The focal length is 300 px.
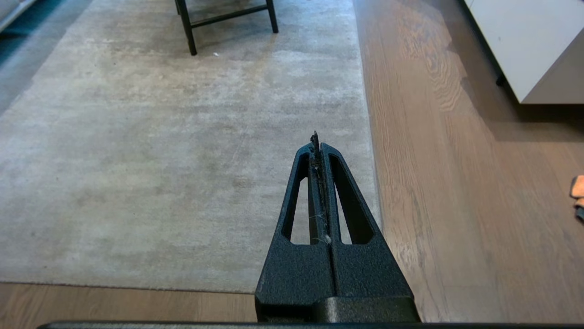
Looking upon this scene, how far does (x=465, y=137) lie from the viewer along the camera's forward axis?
1.03 metres

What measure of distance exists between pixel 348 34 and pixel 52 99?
131.2 centimetres

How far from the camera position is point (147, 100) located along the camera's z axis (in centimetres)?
117.9

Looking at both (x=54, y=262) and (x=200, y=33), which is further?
(x=200, y=33)

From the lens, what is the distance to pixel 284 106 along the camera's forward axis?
113.3cm

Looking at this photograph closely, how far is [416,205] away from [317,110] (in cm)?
49.0

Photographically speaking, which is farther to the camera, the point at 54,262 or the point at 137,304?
the point at 54,262

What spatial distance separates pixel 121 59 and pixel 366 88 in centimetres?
109.8

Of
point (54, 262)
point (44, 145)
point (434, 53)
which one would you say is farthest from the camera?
point (434, 53)

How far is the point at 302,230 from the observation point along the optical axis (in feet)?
2.71

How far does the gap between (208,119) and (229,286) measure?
0.61 meters

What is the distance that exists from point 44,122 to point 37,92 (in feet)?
0.67

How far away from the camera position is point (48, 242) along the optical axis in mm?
873

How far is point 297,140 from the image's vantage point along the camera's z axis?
99.3 centimetres

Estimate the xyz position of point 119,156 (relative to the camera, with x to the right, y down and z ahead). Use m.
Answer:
(-0.604, -0.046, 1.031)

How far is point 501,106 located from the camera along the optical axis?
43.42 inches

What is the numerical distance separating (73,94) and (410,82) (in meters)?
1.39

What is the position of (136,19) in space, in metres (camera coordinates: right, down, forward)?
(-0.799, -0.773, 1.507)

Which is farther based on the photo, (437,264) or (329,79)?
(329,79)

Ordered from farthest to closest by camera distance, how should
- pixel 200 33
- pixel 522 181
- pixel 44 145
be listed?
pixel 200 33, pixel 44 145, pixel 522 181

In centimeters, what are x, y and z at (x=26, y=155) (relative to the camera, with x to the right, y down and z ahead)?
(-95.1, -5.4, 105.2)

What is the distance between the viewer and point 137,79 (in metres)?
1.25

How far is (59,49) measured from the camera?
1.39 m
